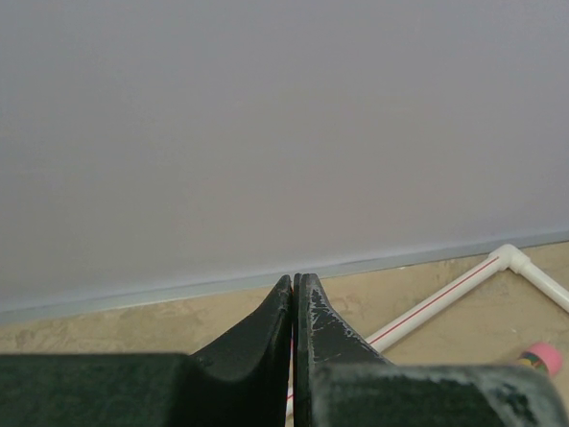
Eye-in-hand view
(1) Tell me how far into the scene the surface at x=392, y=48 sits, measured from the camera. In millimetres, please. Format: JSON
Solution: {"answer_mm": 431}
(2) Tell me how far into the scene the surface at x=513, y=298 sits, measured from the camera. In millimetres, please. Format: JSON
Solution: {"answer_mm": 596}
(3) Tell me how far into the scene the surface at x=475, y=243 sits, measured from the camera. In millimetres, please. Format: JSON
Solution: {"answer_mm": 687}
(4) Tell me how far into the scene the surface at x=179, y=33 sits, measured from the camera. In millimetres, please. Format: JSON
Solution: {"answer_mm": 388}
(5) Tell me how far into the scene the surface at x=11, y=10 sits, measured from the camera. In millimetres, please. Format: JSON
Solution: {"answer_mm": 357}
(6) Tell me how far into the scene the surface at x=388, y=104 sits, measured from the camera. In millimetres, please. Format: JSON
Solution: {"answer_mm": 476}
